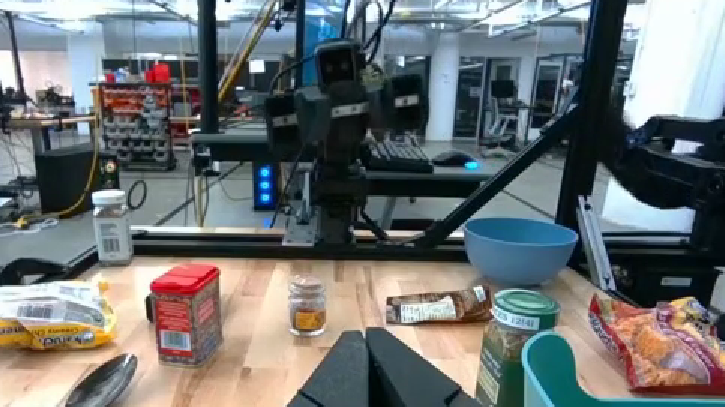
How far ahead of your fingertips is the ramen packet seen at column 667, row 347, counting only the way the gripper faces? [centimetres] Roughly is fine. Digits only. 28
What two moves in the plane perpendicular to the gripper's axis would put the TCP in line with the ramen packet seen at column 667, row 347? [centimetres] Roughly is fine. 30 to the right, 16 down
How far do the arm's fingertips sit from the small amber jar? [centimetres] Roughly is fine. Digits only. 40
